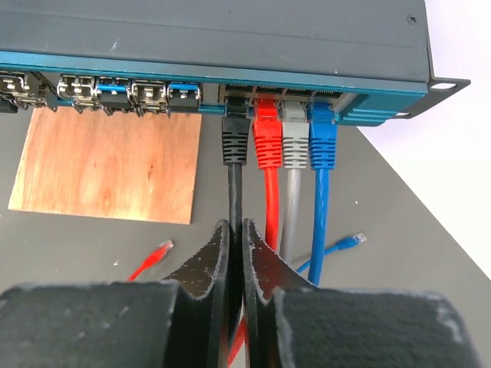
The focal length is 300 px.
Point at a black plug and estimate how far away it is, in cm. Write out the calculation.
Pixel: (235, 139)
Edge pixels: (235, 118), (235, 163)
Size in the image = 163 - 118 = 45 px
Real size: about 2.2 cm
Distance = focal length * real size / size in the image = 300 * 2.2 / 45 = 14.7 cm
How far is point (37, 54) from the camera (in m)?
0.114
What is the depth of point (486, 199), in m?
0.467
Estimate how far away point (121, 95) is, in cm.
12.6
